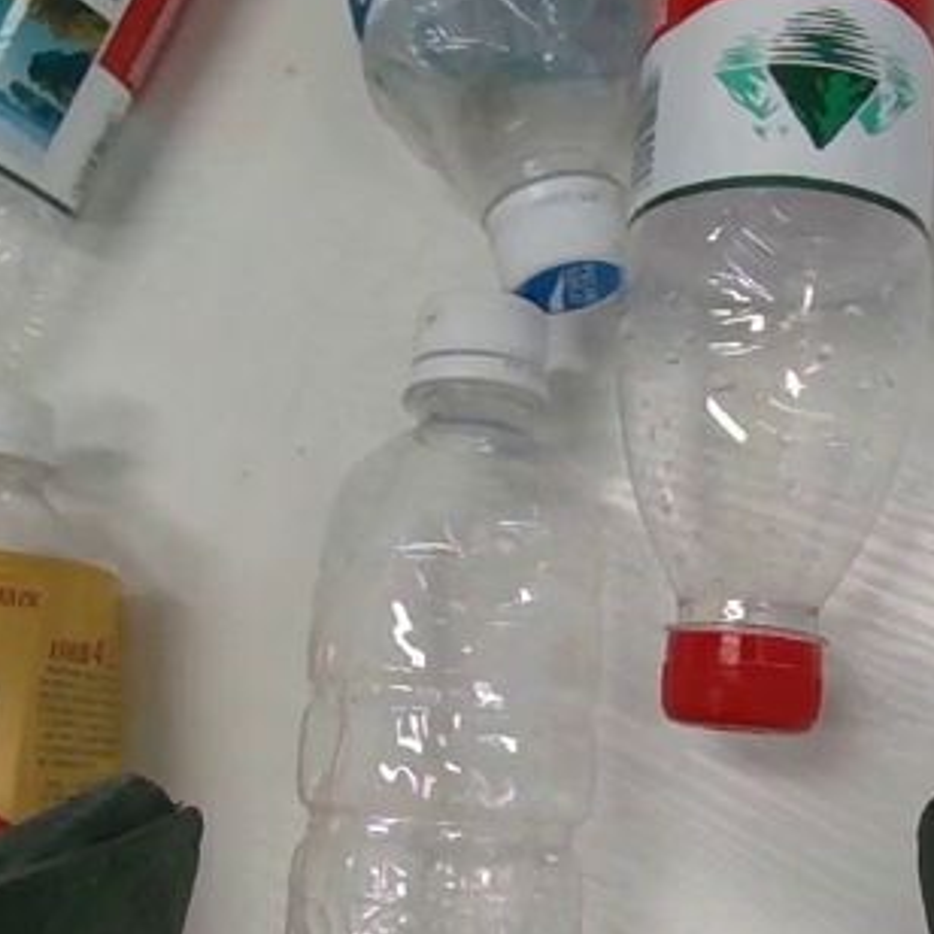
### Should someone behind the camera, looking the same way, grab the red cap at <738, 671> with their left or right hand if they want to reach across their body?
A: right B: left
B

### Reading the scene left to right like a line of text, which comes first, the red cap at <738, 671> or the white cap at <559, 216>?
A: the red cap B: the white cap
B

